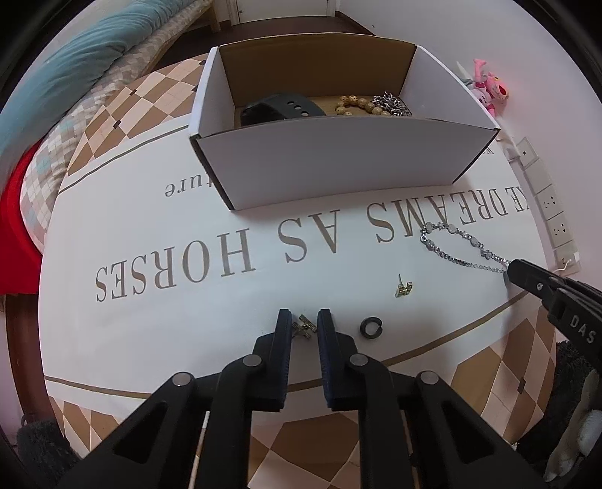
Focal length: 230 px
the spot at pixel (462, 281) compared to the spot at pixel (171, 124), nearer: the spot at pixel (462, 281)
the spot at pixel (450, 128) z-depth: 92 mm
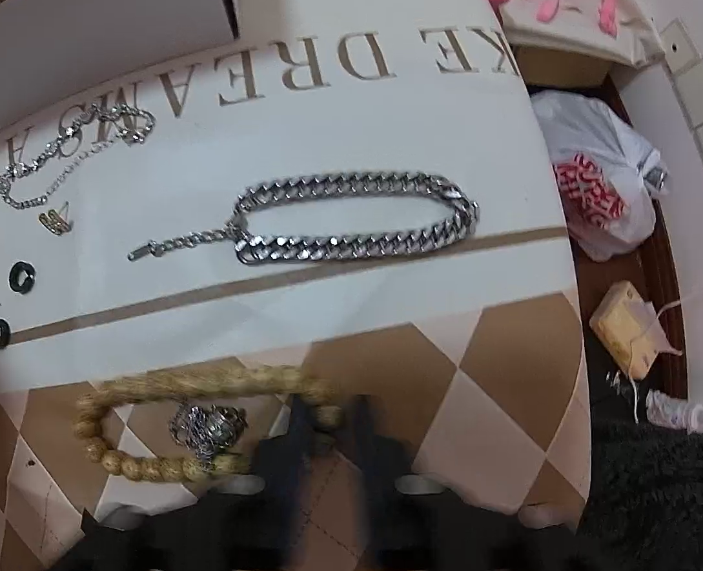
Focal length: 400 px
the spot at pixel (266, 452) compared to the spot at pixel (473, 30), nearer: the spot at pixel (266, 452)
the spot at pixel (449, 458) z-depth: 127 mm
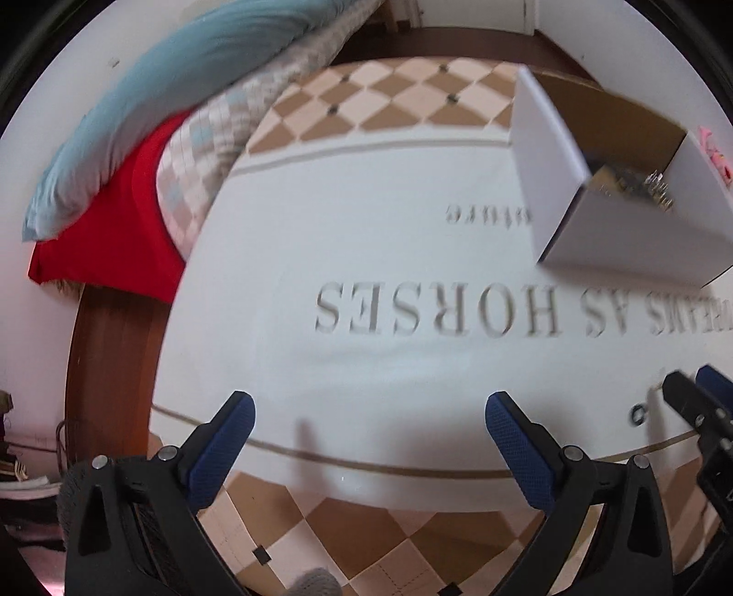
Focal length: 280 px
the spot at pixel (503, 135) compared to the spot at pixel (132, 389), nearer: the spot at pixel (503, 135)
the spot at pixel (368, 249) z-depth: 172 mm
